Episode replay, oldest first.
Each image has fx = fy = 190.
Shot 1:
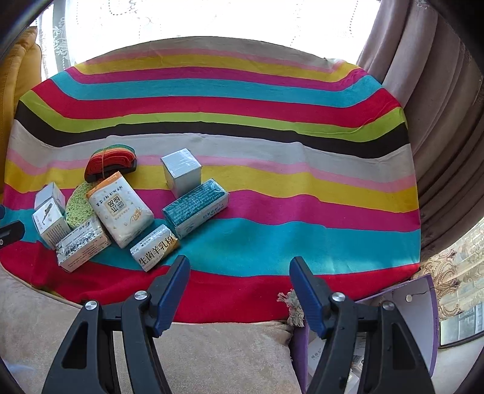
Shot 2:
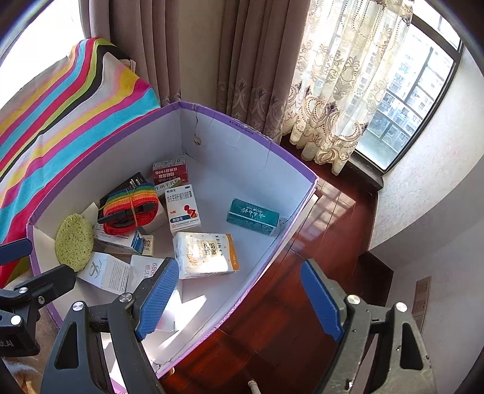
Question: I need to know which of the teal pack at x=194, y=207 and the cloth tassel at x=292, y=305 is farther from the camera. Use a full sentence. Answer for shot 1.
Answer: Of the pair the teal pack at x=194, y=207 and the cloth tassel at x=292, y=305, the one farther out is the teal pack.

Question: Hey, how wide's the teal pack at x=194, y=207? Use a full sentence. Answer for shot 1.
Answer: The teal pack at x=194, y=207 has a width of 36 mm.

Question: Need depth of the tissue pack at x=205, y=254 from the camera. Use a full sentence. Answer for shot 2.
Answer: The camera's distance to the tissue pack at x=205, y=254 comes out to 207 mm.

